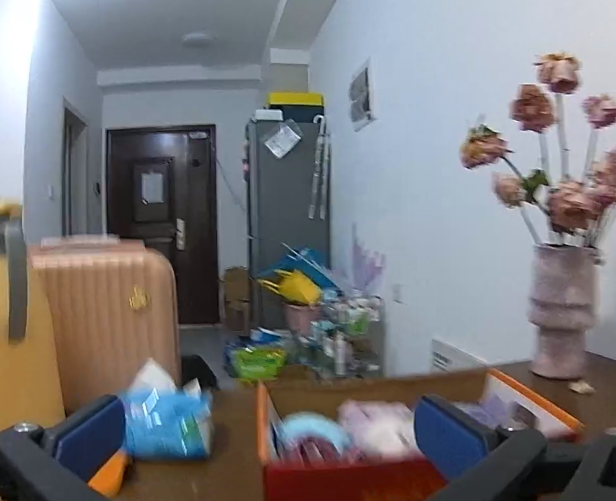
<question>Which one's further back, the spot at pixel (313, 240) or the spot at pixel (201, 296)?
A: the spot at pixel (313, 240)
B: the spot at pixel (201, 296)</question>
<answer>B</answer>
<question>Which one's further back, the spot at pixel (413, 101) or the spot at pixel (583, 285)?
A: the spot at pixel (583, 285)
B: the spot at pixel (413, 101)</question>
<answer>B</answer>
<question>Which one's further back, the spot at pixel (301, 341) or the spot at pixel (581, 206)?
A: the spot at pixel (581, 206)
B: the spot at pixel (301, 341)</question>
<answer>B</answer>
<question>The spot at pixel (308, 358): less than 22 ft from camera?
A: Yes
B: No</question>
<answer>A</answer>
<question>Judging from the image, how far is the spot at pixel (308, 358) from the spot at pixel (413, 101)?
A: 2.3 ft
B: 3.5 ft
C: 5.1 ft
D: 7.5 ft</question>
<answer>C</answer>
